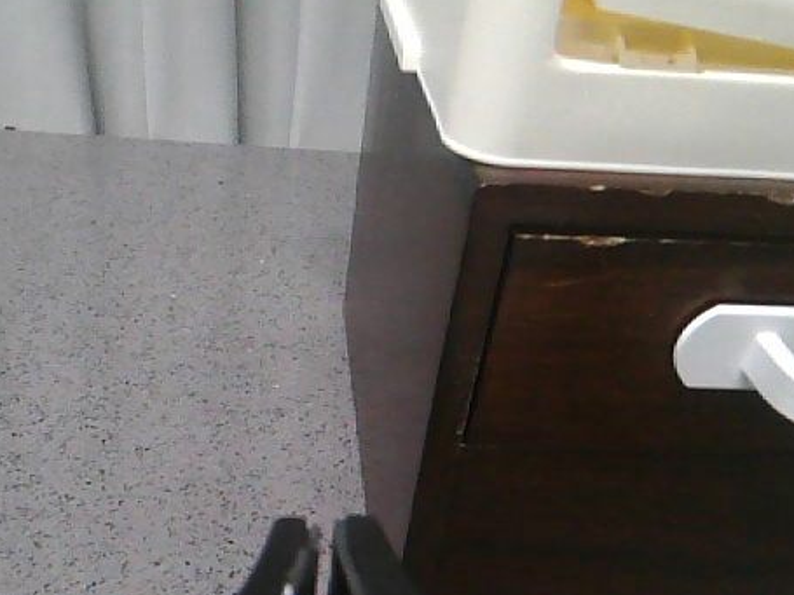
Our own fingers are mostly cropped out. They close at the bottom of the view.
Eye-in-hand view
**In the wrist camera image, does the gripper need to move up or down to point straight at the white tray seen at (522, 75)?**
up

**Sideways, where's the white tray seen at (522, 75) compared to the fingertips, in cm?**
right by 5.1

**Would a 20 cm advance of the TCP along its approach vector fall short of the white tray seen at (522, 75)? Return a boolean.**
false

